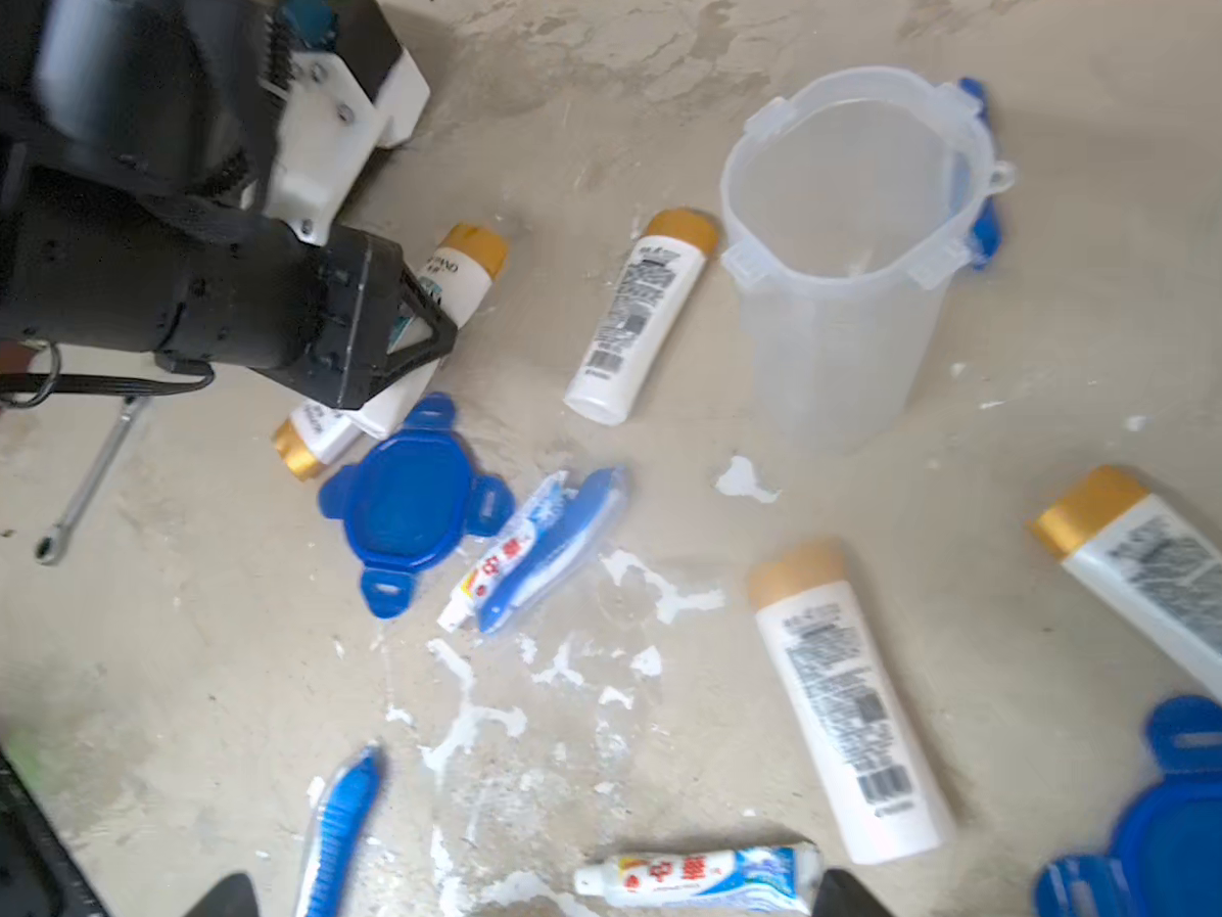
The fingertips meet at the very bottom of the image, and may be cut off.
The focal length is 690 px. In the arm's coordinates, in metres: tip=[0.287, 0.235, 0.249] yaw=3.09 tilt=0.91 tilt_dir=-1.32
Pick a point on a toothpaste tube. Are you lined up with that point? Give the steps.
Toothpaste tube: at (698, 875)
Where the gripper would land if it went straight down: (715, 857)
Offset right in the image ~ -0.008 m
Offset up in the image ~ -0.006 m
Image right, in the arm's axes = (cos(yaw), sin(yaw)) = (cos(3.09), sin(3.09)) = (-0.999, 0.052)
Image up, in the arm's axes = (-sin(yaw), cos(yaw)) = (-0.052, -0.999)
Move = offset right * image right + offset up * image up = -0.008 * (-0.999, 0.052) + (-0.006) * (-0.052, -0.999) = (0.008, 0.006) m
Target = tip + move = (0.287, 0.235) + (0.008, 0.006) = (0.295, 0.241) m
Length of the move = sqrt(0.008**2 + 0.006**2) = 0.010 m
Lined up (within 0.02 m)? 0.010 < 0.02, so yes
